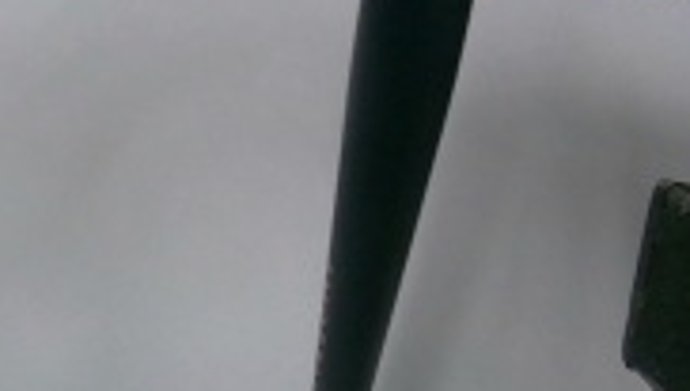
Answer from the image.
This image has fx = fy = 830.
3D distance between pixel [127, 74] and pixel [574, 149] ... 19cm
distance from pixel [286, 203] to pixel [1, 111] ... 11cm
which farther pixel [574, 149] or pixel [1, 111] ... pixel [574, 149]
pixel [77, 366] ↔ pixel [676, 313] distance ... 17cm
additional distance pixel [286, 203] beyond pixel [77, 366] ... 8cm
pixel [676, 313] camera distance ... 9cm
